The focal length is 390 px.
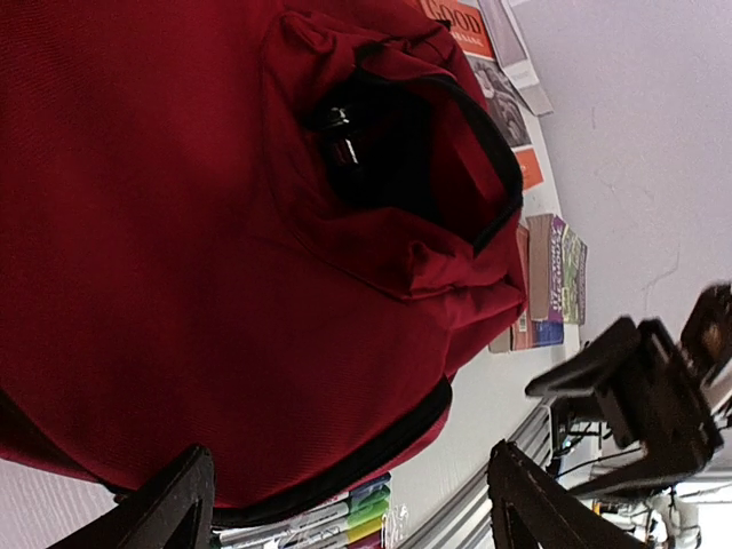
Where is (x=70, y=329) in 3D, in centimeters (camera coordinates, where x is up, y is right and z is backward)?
(-1.7, -7.8, -8.6)

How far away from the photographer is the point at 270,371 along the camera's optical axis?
0.13m

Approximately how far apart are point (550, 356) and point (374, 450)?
1.691ft

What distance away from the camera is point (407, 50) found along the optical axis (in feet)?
1.06

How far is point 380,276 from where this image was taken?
0.18 m

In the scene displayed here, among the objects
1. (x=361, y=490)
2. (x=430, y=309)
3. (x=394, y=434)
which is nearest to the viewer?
(x=394, y=434)

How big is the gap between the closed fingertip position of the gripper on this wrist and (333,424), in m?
0.04

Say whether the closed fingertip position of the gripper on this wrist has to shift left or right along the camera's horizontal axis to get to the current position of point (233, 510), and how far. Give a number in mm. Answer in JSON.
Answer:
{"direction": "left", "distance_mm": 39}

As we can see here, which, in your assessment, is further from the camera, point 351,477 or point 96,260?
point 351,477

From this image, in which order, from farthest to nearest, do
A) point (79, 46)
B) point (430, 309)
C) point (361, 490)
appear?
1. point (361, 490)
2. point (430, 309)
3. point (79, 46)

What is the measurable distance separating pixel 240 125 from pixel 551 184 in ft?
2.19

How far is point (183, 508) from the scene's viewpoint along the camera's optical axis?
2.89 inches

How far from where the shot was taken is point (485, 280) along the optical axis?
0.21m

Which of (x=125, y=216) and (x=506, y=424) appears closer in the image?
(x=125, y=216)

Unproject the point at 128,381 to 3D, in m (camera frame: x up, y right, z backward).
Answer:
(-0.033, -0.067, -0.098)

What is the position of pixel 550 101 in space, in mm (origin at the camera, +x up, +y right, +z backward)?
(345, 403, -690)

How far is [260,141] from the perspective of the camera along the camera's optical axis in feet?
0.67

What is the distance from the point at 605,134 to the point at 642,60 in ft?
0.58

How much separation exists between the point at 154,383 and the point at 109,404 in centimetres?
1.7

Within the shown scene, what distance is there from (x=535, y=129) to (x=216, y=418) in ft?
2.42

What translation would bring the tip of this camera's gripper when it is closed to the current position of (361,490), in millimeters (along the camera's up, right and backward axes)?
(-99, 3, -142)

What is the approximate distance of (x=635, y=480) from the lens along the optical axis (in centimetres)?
16.4

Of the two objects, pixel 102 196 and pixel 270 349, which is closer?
pixel 102 196

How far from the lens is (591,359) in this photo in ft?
0.73

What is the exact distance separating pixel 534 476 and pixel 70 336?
0.399 ft

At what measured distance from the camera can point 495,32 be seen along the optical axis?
0.45m

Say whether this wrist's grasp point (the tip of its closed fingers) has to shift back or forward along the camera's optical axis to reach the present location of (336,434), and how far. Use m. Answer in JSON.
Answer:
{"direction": "forward", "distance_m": 0.036}
